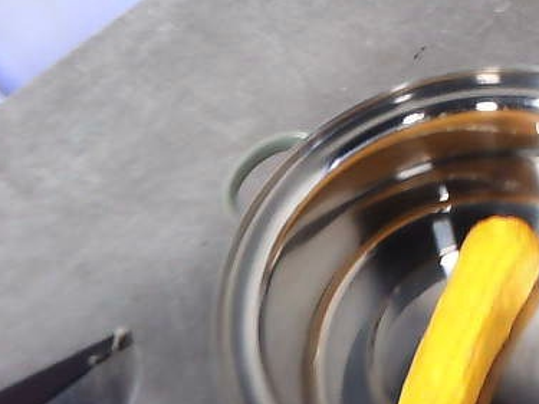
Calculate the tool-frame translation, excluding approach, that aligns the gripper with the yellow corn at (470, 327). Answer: right by 5.1 centimetres / down by 8.8 centimetres
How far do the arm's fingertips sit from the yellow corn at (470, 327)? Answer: about 19.0 centimetres
